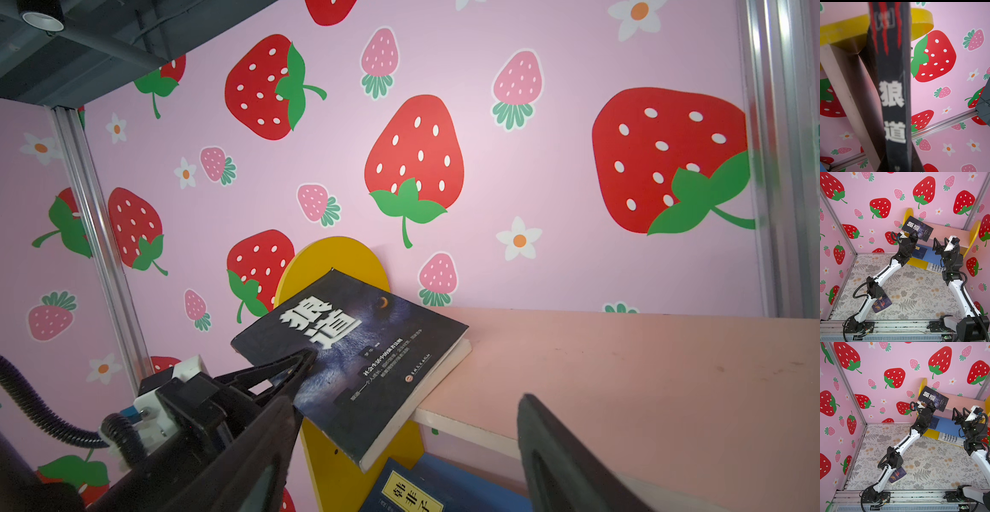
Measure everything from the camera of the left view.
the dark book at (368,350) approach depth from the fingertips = 0.137m
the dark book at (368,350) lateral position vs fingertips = left: 0.032m
